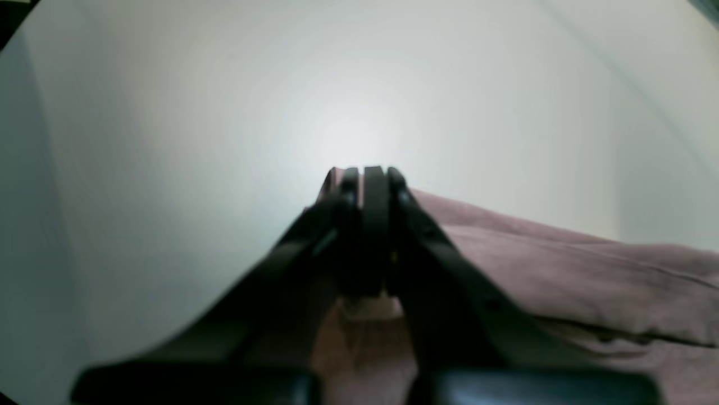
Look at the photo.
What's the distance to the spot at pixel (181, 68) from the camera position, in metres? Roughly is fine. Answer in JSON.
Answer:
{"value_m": 0.21}
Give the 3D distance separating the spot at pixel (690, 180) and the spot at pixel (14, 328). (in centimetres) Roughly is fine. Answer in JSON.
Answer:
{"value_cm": 49}
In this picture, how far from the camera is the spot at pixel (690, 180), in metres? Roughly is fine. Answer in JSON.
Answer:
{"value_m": 0.27}
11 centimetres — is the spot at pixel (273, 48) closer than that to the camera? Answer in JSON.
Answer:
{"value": false}
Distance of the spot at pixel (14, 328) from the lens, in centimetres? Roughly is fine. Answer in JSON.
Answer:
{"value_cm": 14}
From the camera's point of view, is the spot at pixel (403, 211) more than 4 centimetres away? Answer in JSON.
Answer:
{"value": true}
